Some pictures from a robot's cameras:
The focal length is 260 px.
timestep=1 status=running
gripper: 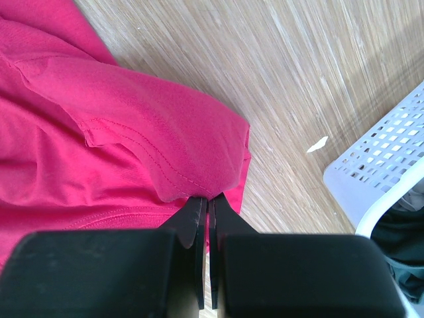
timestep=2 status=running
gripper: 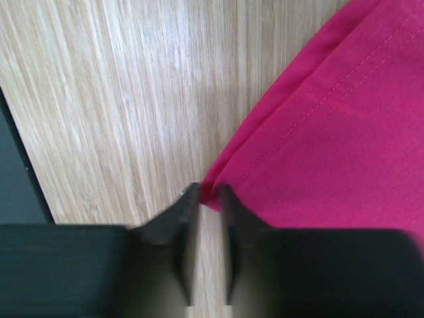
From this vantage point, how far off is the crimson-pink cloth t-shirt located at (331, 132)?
About 13.6 centimetres.
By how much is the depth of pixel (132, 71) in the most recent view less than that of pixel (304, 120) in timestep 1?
14.0 centimetres.
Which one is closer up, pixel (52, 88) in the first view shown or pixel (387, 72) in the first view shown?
Pixel (52, 88) in the first view shown.
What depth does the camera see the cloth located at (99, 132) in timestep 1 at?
About 20.6 centimetres.
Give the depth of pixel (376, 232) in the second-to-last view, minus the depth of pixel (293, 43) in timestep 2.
16.0 centimetres.
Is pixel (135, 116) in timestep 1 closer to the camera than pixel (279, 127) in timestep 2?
No.
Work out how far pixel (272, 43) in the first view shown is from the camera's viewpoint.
About 22.9 centimetres.
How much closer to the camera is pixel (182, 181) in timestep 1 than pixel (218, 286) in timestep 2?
4.5 centimetres.
